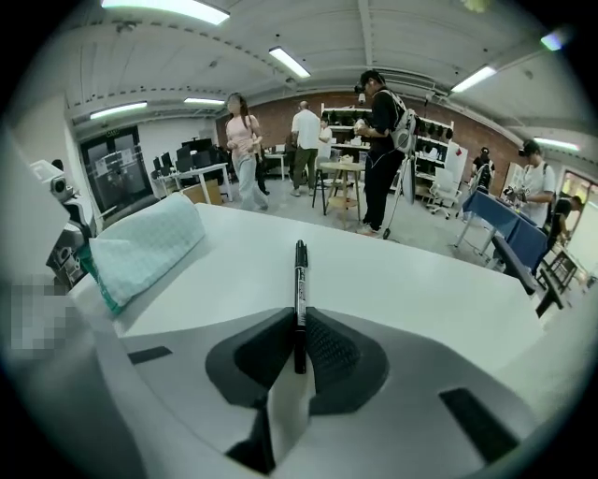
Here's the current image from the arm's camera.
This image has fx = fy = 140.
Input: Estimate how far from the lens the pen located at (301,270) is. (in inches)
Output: 5.6 in
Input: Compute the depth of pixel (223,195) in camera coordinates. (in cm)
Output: 298.2 cm
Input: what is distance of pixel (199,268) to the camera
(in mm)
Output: 154 mm
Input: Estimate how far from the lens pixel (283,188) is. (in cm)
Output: 326.6 cm
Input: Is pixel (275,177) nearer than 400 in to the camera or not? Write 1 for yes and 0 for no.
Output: 1
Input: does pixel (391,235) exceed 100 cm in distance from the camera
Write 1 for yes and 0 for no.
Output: 1
